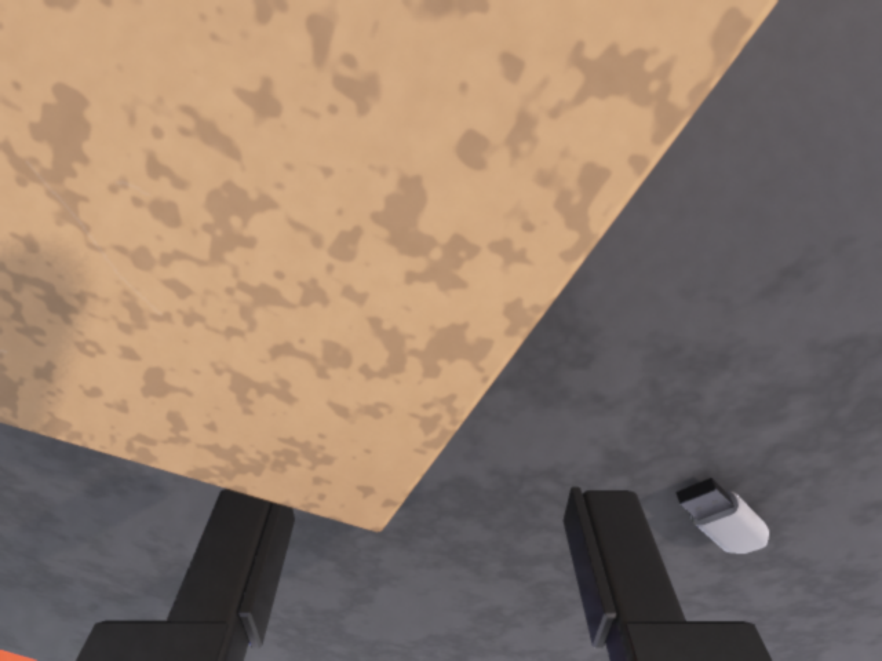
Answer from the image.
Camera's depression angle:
52°
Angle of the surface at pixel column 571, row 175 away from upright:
90°
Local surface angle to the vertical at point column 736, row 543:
89°
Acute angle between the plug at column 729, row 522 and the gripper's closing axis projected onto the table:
45°
